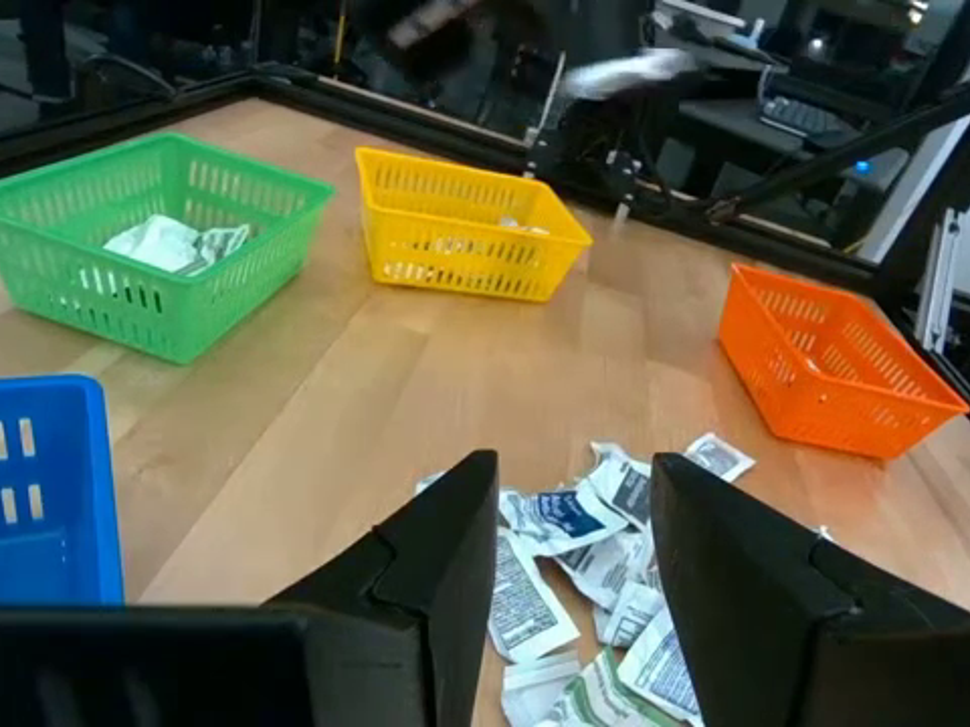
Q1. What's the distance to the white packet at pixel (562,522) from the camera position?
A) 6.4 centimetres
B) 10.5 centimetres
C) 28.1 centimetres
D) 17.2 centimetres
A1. C)

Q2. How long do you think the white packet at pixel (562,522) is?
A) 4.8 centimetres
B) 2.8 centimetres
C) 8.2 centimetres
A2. A)

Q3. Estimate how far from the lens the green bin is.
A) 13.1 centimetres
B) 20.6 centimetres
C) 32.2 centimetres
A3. C)

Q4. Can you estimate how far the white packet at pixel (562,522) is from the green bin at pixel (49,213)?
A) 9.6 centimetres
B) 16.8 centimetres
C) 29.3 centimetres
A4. C)

